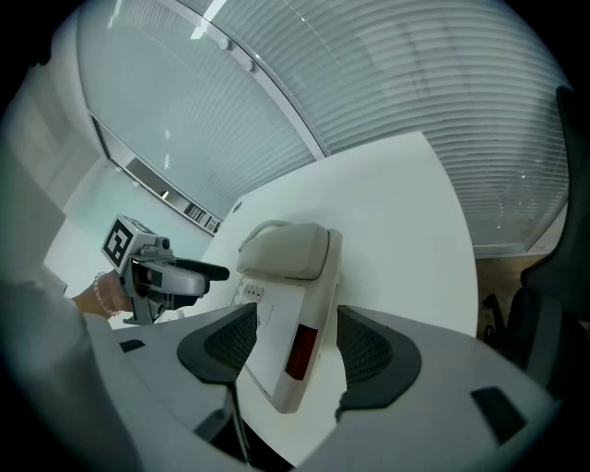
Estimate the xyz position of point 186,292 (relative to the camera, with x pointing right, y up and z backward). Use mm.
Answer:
(-130, -70, -135)

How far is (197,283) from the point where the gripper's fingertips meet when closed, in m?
0.115

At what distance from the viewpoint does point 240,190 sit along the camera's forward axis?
0.669 m

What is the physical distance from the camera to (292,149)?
0.421 metres

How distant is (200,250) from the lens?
164.2cm

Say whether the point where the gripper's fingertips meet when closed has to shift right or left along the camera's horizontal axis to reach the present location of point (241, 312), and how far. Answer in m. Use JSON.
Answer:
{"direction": "left", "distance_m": 0.025}

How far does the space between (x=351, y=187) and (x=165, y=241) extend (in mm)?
349

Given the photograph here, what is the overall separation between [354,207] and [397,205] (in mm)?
68

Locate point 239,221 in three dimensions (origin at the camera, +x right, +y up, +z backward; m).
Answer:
(-0.209, 0.047, -0.501)

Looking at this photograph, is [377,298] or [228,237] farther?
[228,237]

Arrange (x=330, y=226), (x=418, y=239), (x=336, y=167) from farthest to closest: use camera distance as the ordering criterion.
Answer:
(x=336, y=167)
(x=330, y=226)
(x=418, y=239)

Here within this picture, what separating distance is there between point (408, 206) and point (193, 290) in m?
0.298

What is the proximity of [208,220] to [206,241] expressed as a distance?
1.315 ft

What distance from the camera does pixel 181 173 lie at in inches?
26.36

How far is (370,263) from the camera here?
16.1 centimetres

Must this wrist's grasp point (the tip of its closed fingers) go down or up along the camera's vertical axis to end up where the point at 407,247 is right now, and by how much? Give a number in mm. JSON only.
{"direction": "up", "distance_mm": 37}

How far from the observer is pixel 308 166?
38.9 cm

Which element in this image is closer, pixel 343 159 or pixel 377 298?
pixel 377 298

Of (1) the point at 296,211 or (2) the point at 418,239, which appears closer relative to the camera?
(2) the point at 418,239

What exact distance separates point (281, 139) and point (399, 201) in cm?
39.4

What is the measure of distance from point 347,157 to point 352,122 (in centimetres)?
12.0

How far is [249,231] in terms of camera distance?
0.411 meters

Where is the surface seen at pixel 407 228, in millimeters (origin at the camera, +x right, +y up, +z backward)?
(143, 8, -149)

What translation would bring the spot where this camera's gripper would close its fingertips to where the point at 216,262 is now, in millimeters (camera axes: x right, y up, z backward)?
(-274, -47, -347)

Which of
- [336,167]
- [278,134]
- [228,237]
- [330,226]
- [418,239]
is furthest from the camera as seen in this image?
[228,237]

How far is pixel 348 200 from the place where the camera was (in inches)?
9.15

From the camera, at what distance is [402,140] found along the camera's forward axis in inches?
8.43
